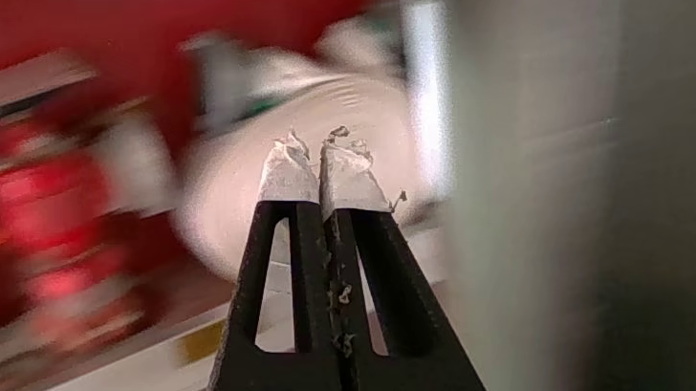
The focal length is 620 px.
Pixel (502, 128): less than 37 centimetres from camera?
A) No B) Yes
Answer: A
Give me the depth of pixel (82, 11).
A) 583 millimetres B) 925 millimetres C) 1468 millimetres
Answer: A
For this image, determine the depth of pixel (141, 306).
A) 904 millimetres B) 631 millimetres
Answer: B
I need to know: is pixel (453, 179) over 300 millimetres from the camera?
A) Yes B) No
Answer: A
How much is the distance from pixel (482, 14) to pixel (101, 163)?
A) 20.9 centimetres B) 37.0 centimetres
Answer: B
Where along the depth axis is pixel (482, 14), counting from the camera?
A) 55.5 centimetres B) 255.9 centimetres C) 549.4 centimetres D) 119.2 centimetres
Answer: A
